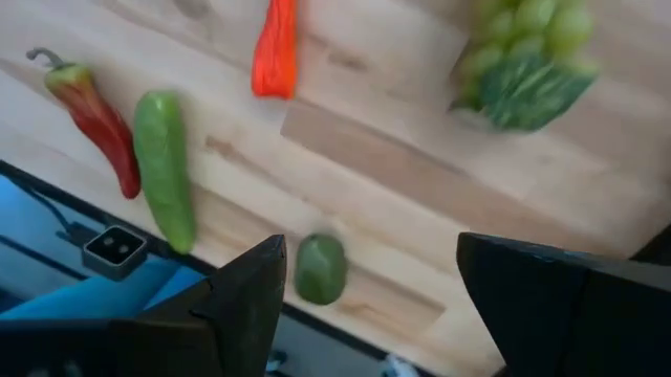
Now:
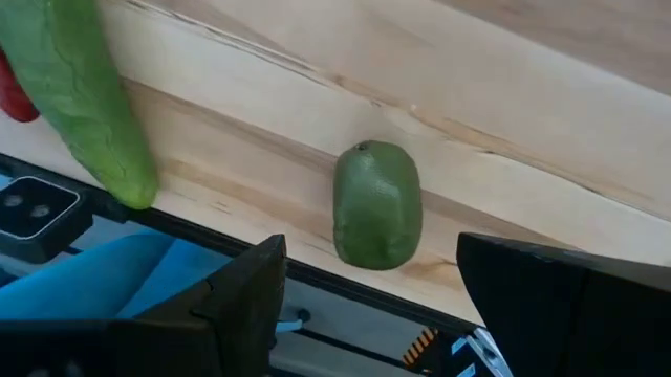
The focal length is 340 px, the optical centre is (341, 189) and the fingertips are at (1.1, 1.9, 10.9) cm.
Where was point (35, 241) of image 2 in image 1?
[119, 267]
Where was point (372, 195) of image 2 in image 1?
[315, 261]
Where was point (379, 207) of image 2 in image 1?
[318, 268]
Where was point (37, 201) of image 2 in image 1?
[121, 242]
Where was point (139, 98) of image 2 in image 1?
[199, 192]
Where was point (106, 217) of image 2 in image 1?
[157, 254]
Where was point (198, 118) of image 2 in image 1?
[229, 207]
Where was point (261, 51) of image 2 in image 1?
[268, 181]
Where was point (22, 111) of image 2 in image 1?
[132, 191]
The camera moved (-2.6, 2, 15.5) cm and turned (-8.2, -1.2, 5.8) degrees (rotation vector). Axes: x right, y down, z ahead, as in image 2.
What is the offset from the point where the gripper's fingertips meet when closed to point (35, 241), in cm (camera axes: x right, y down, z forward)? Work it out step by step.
Match in image 1: (119, 267)
Lens distortion: small
Without the rotation = (119, 267) rotated by (8.2, 1.2, -5.8) degrees = (141, 237)
Disparity in x = 141 - 35 = 106 px
Pixels from centre = 141 - 341 = -200 px
Depth = (focal length * move right - pixels from centre * move ahead) / disparity = (340 * (-2.6) - (-200) * 15.5) / 106 = (-884 - (-3100)) / 106 = 2216 / 106 = 20.9 cm
Right of the camera: about -19.1 cm
Down from the camera: about 3.3 cm
Offset = (right, down, depth) - fingertips = (-19.1, 3.3, 20.9) - (1.1, 1.9, 10.9) = (-20.2, 1.4, 10.0) cm
Is that point where the fingertips would close? no
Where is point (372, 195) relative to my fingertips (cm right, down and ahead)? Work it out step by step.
Match in image 1: (315, 261)
Lens distortion: small
Without the rotation = (315, 261) rotated by (8.2, 1.2, -5.8) degrees = (327, 213)
Disparity in x = 327 - 372 = -45 px
Pixels from centre = 327 - 341 = -14 px
Depth = (focal length * move right - pixels from centre * move ahead) / disparity = (340 * (-2.6) - (-14) * 15.5) / (-45) = (-884 - (-217)) / (-45) = -667 / (-45) = 14.8 cm
Right of the camera = (x - centre x) * depth / focal length = (372 - 341) * 14.8 / 340 = 1.3 cm
Down from the camera = (y - centre y) * depth / focal length = (195 - 189) * 14.8 / 340 = 0.3 cm
Offset = (right, down, depth) - fingertips = (1.3, 0.3, 14.8) - (1.1, 1.9, 10.9) = (0.2, -1.6, 3.9) cm
Is that point where the fingertips would close? no
